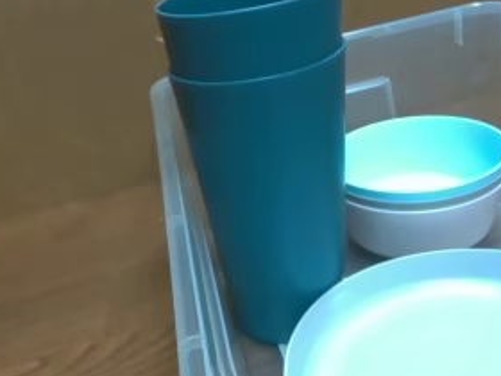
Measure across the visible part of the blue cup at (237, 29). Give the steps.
Physical size ≈ 8.0 cm
Edge pixels: (165, 42), (340, 12)
Size in the image = √((340 - 165)² + (42 - 12)²) = 178 px
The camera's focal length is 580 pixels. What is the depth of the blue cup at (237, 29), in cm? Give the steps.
Distance = focal length × physical size / size in the image = 580 × 8.0 / 178 = 26.1 cm
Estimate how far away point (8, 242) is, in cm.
56.9
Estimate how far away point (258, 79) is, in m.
0.256
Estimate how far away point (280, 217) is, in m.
0.299
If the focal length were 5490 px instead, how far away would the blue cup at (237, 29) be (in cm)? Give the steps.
Distance = focal length × physical size / size in the image = 5490 × 8.0 / 178 = 246.7 cm
